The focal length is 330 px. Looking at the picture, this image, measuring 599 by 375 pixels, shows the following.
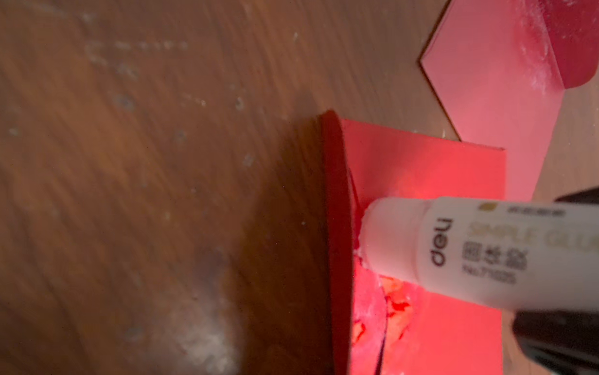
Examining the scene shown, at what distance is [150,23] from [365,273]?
75mm

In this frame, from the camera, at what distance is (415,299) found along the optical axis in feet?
0.349

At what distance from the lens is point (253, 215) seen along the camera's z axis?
8.1 cm

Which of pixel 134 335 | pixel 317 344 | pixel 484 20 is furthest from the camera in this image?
pixel 484 20

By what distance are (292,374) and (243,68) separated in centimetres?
7.3

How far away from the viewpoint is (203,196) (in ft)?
0.248

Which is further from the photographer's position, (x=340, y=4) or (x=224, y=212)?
(x=340, y=4)

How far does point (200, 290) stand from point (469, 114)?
0.402 feet

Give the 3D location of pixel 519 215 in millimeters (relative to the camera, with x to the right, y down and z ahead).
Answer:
(46, 5, 63)

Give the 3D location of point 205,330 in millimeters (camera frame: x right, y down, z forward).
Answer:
(-21, 30, 73)

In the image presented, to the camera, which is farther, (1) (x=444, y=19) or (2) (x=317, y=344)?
(1) (x=444, y=19)

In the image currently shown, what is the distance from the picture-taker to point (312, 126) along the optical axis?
0.092 metres

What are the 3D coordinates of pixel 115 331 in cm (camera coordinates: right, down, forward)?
(-3.5, 2.6, 6.5)

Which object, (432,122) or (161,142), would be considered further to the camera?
(432,122)

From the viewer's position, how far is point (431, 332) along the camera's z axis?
112 millimetres

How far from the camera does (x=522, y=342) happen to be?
0.184ft

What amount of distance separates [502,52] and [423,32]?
0.199ft

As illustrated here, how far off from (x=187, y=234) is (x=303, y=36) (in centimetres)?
5.6

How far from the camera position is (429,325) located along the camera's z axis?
0.111m

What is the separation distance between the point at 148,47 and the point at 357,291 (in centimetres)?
7.4

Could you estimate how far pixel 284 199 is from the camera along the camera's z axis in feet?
0.281

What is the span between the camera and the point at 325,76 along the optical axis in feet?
0.313

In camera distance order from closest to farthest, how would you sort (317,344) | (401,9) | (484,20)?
(317,344) → (401,9) → (484,20)
